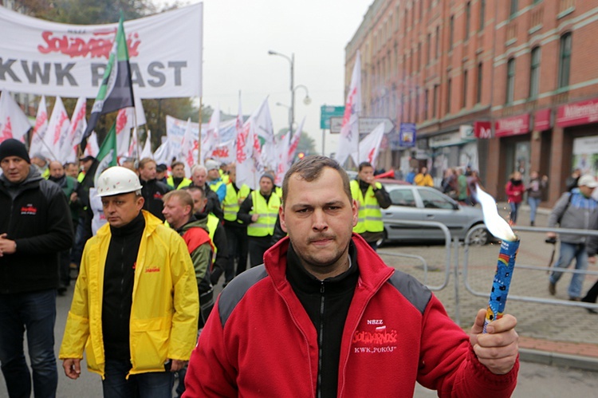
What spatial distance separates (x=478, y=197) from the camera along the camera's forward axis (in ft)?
4.81

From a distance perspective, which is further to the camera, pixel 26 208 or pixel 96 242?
pixel 26 208

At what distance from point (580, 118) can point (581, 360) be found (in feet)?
54.8

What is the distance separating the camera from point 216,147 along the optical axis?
1869 cm

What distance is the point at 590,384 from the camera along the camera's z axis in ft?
16.3

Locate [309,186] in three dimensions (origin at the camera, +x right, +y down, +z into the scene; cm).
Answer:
(4, -5, 183)

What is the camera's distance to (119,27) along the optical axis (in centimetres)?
660

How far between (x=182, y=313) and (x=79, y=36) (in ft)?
18.6

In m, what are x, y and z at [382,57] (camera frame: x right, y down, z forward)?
(9.21, -15.69, 56.84)

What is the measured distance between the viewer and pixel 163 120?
128ft

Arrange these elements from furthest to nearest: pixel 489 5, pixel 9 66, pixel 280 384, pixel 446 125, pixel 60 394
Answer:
pixel 446 125, pixel 489 5, pixel 9 66, pixel 60 394, pixel 280 384

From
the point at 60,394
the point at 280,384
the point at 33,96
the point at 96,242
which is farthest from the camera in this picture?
the point at 33,96

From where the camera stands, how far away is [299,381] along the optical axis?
1.68 m

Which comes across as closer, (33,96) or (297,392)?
(297,392)

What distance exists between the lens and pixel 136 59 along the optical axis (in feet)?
24.6

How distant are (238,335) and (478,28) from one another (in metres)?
31.3

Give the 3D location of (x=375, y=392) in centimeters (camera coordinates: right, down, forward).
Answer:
(25, 63, 168)

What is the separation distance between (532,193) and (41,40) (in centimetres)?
1456

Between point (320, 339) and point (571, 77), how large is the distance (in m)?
22.2

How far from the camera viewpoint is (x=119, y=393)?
3146 mm

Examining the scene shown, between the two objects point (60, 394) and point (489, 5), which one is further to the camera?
point (489, 5)

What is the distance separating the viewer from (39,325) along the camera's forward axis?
3.71 meters

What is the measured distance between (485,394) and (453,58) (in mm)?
35252
